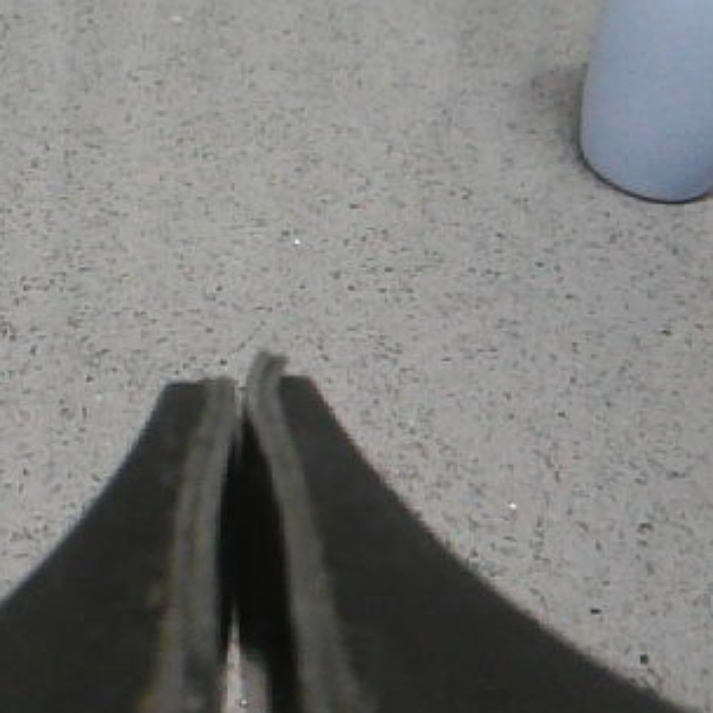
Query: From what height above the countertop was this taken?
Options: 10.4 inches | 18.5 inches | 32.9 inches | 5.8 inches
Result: 10.4 inches
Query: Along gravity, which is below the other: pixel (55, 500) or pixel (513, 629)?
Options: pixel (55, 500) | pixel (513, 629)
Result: pixel (55, 500)
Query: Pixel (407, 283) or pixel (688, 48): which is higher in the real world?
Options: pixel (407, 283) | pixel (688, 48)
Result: pixel (688, 48)
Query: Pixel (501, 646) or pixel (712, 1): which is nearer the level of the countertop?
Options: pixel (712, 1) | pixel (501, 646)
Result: pixel (712, 1)
